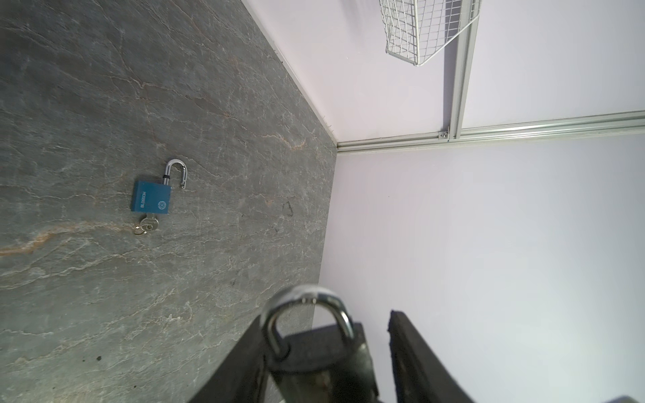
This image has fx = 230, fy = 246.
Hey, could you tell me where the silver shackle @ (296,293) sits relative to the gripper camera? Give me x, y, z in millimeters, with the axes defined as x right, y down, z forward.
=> (-9, 28, 72)
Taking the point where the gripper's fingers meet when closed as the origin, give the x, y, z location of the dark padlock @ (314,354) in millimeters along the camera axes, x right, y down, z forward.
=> (-3, -5, -23)
